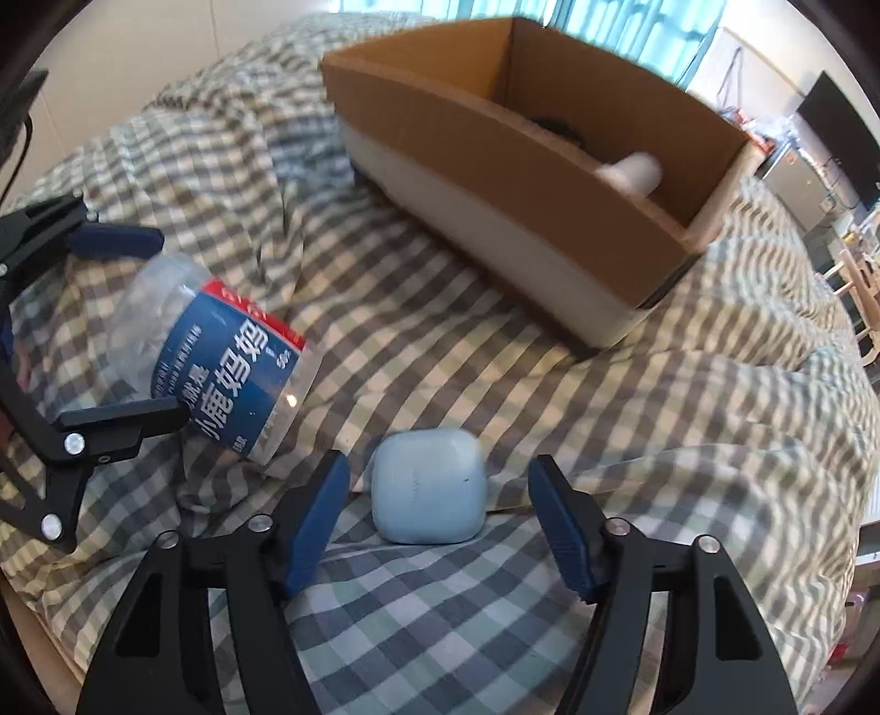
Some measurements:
* **direct distance the jar at column 220, row 358–the box at column 528, row 182:** 127 mm
* **deeper object, the jar at column 220, row 358 vs the pale blue earbud case at column 428, row 485:** The pale blue earbud case
* **estimated width of the pale blue earbud case at column 428, row 485:** 47 mm
